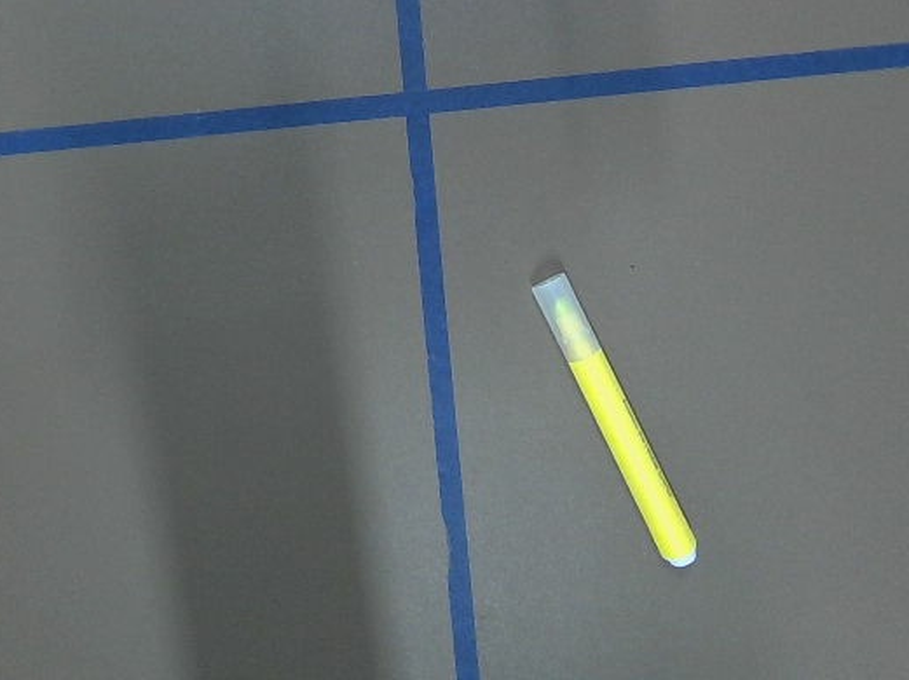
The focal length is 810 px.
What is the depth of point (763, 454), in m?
0.350
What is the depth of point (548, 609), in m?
0.356
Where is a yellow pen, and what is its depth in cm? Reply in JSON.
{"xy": [653, 496], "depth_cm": 34.4}
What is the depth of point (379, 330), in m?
0.352
